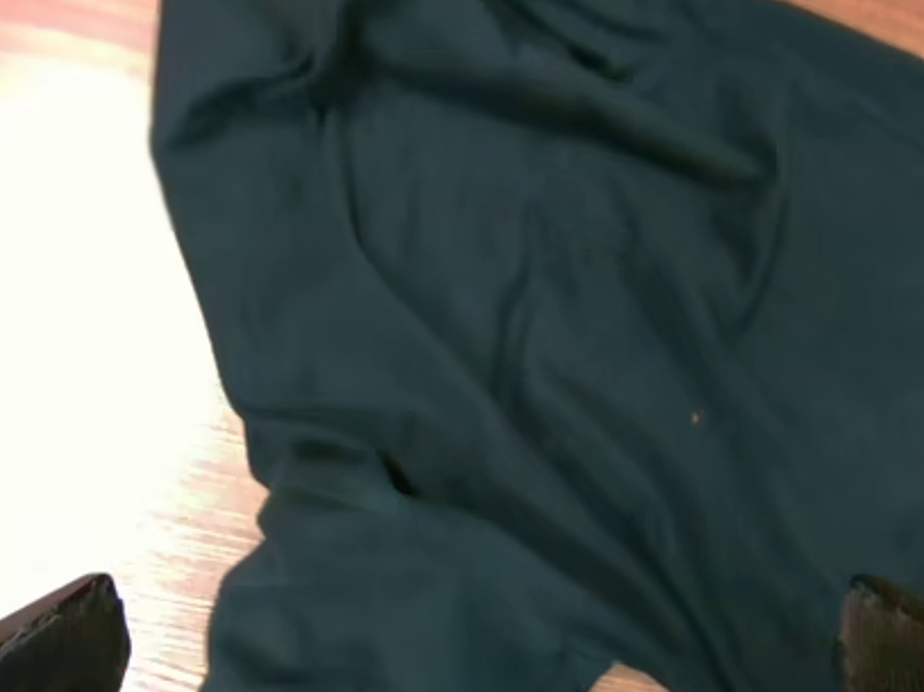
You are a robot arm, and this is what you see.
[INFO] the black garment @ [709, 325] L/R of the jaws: right
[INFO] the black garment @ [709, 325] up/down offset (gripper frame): down by 7.2 centimeters
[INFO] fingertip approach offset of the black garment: 25.1 centimeters
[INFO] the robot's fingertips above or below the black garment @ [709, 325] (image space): below
